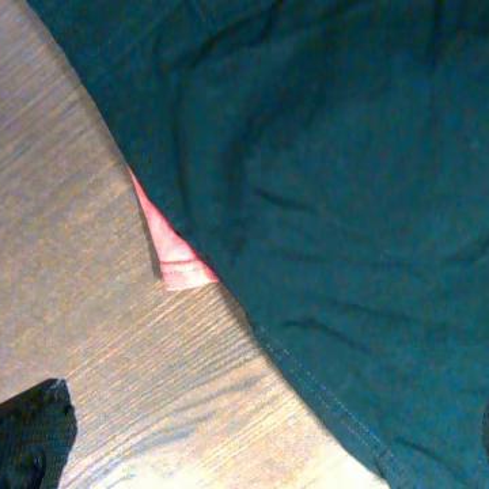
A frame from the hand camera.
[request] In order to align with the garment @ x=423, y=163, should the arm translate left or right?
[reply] right
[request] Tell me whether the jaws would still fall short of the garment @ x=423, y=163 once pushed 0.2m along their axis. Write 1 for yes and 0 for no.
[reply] 0
